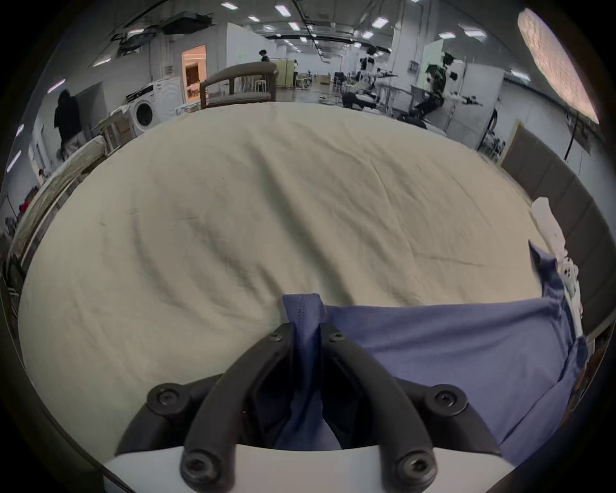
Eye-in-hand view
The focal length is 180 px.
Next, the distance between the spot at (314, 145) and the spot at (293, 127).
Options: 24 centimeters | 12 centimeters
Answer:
12 centimeters
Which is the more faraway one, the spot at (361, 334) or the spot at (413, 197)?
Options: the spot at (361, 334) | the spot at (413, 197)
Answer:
the spot at (413, 197)
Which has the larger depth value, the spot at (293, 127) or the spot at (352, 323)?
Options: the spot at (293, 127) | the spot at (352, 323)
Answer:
the spot at (293, 127)
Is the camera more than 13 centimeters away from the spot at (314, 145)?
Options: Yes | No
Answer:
Yes
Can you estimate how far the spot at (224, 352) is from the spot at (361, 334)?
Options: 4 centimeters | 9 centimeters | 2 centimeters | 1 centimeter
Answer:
9 centimeters
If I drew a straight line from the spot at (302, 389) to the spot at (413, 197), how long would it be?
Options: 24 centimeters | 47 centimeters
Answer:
24 centimeters
